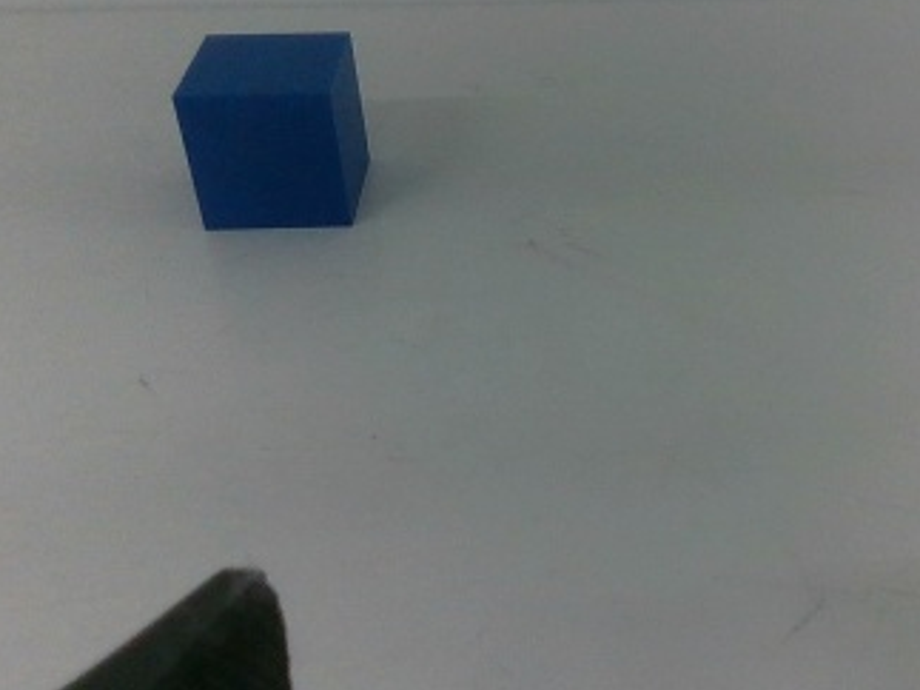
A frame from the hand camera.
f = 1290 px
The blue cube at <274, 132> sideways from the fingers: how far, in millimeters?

Should be 121mm to the left.

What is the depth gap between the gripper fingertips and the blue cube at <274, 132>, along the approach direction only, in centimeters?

33cm.

